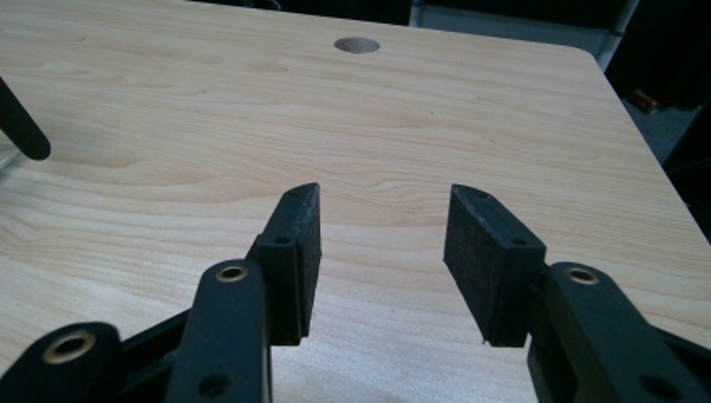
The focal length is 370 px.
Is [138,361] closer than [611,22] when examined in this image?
Yes

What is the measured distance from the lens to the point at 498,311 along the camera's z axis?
0.077 metres

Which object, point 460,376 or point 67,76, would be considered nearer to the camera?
point 460,376

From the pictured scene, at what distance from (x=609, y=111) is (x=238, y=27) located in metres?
0.388

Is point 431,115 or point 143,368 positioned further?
point 431,115

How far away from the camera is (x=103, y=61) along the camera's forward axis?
339 millimetres

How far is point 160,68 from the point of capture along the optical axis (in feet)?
1.083

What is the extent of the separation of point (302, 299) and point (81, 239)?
159mm

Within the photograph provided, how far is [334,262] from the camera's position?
0.573 ft

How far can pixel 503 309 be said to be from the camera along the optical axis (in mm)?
77

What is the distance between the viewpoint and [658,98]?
1.854 meters

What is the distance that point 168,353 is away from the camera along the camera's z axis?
0.065 m

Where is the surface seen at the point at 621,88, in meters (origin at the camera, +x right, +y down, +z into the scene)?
(1.394, -0.591, 1.892)

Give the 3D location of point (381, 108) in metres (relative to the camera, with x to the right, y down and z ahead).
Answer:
(0.021, -0.073, 0.289)

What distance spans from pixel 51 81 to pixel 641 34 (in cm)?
231.1

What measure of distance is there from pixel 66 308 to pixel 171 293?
0.136 ft

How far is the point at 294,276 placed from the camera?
74 mm
